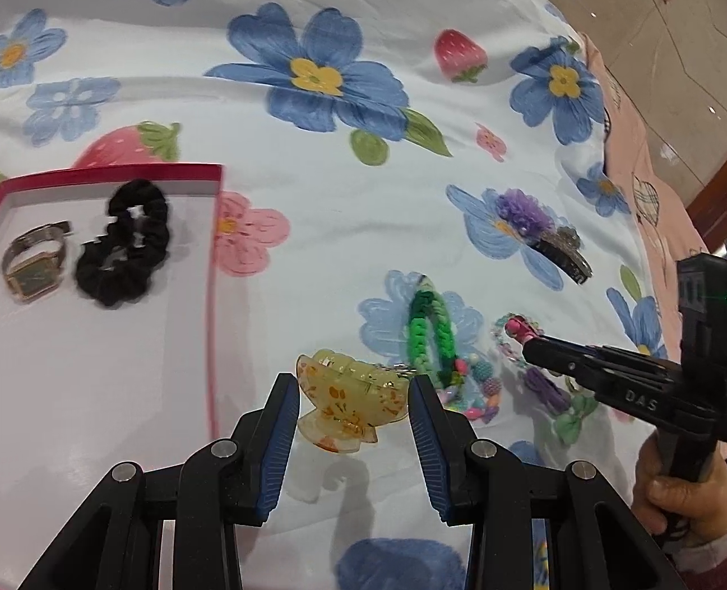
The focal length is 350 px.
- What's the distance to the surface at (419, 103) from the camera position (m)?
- ~0.473 m
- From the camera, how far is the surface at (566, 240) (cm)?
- ~38.9 cm
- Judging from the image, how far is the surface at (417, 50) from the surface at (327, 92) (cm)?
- ~21.7 cm
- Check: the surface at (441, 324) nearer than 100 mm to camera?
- no
